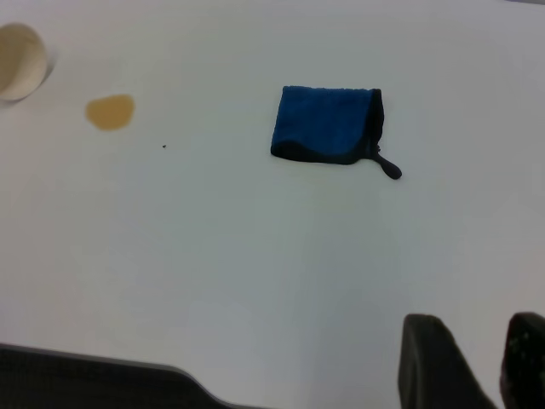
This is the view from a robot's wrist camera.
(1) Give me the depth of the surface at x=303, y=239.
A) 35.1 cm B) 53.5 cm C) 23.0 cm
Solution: B) 53.5 cm
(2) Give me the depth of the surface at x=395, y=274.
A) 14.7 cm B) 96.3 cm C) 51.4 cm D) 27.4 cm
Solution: C) 51.4 cm
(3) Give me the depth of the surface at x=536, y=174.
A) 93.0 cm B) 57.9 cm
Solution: B) 57.9 cm
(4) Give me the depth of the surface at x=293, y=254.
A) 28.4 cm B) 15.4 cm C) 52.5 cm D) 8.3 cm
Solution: C) 52.5 cm
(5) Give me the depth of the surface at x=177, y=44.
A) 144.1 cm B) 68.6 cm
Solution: B) 68.6 cm
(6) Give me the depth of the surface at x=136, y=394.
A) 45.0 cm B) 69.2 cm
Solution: A) 45.0 cm
